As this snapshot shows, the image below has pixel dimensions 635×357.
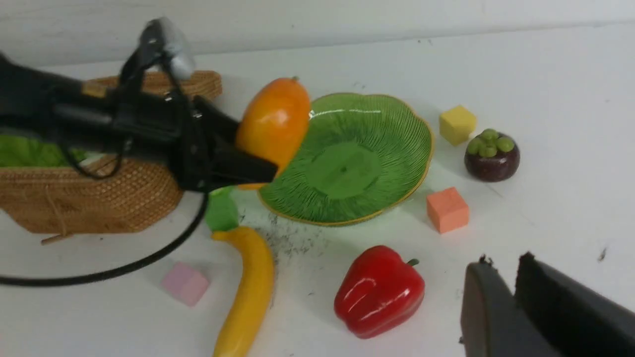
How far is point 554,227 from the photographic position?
507 millimetres

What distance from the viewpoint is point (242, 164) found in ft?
1.298

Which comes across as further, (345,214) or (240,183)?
(345,214)

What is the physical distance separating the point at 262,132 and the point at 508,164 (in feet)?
0.993

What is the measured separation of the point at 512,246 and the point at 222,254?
0.350m

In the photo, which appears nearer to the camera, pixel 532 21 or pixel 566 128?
pixel 566 128

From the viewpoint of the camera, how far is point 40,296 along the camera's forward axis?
1.964 feet

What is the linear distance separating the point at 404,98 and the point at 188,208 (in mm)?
372

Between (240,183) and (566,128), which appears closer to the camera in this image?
(240,183)

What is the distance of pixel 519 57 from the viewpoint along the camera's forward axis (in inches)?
28.45

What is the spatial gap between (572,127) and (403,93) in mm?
249

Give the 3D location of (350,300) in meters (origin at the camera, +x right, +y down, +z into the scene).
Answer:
(0.022, 0.110, 0.437)

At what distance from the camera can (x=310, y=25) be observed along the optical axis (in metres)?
0.860

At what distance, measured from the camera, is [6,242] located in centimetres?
68.5

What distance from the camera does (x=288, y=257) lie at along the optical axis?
0.556 metres

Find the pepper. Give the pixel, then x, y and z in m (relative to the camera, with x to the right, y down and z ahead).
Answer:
(379, 291), at (0.050, 0.100, 0.429)

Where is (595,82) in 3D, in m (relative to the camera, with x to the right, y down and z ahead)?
(0.384, -0.150, 0.647)

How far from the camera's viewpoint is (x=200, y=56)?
3.124 ft
